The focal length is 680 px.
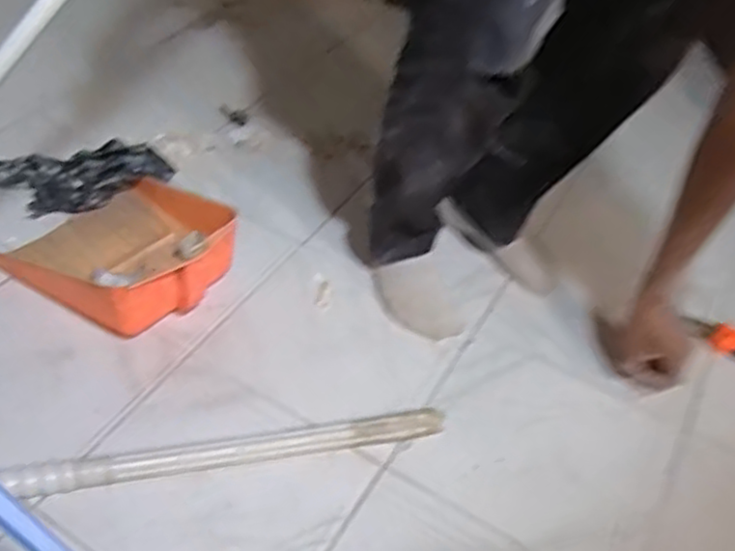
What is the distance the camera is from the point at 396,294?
107.9cm

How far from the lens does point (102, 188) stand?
108.9cm

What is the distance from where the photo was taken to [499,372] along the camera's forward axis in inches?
40.18

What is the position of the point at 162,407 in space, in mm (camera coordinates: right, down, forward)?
(-267, 171, 850)

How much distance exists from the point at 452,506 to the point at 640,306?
0.38 metres

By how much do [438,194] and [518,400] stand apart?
1.008ft

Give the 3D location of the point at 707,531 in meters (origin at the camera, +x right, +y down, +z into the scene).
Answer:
(0.414, 0.323, 0.914)

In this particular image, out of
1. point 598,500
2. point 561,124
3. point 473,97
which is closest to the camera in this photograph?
point 473,97

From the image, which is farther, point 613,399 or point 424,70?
point 613,399

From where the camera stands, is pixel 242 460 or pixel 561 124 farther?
pixel 561 124

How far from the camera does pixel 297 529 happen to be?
0.75 meters

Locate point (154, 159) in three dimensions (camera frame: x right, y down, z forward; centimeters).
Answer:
(-35.8, -19.3, 113.6)

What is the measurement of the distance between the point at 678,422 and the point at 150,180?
86.0 centimetres

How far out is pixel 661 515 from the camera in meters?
0.91

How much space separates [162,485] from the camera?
0.75m

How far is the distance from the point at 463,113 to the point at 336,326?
35.2cm

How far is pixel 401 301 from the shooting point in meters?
1.07

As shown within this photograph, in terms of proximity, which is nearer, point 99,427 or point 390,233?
point 99,427

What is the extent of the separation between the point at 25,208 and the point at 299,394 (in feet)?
1.81

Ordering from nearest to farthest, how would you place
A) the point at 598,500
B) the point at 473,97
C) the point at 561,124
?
the point at 473,97, the point at 598,500, the point at 561,124

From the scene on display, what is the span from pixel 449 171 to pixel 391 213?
11.8cm

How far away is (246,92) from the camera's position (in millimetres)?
1458

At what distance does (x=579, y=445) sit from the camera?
3.158ft
